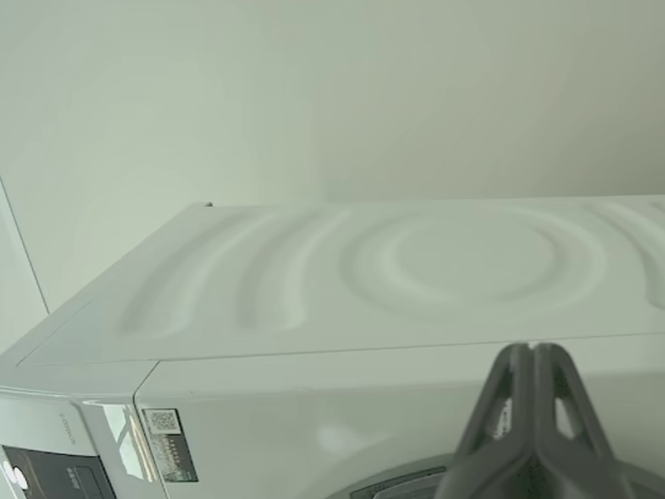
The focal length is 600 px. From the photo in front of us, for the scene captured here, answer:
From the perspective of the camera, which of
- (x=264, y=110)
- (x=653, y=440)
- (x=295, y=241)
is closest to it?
(x=653, y=440)

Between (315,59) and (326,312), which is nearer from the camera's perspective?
(326,312)

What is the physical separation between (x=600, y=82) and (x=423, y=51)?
0.285m

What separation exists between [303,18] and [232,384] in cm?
67.2

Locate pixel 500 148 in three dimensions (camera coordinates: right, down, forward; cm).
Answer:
(27.1, -17.0, 99.0)

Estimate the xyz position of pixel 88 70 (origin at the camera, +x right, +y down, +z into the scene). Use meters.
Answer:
(-0.332, -0.247, 1.030)

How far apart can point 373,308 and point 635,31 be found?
2.309ft

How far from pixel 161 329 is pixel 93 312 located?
80 millimetres

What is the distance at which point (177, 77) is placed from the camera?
40.10 inches

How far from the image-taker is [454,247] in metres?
0.664

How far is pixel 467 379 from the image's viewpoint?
416mm

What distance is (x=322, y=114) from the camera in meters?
1.009

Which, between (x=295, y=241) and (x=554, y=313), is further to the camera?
(x=295, y=241)

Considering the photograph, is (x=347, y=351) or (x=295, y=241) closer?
(x=347, y=351)

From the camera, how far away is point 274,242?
2.395ft

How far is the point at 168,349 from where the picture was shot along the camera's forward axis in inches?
20.37

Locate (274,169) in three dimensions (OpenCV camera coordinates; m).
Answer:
(-0.083, -0.123, 1.042)

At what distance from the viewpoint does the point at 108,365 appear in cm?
50.4

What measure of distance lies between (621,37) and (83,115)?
822 mm

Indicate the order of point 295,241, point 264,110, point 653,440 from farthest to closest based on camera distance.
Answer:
point 264,110, point 295,241, point 653,440

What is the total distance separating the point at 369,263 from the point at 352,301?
94mm

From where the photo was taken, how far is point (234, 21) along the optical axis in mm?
987

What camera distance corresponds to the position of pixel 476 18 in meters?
0.944
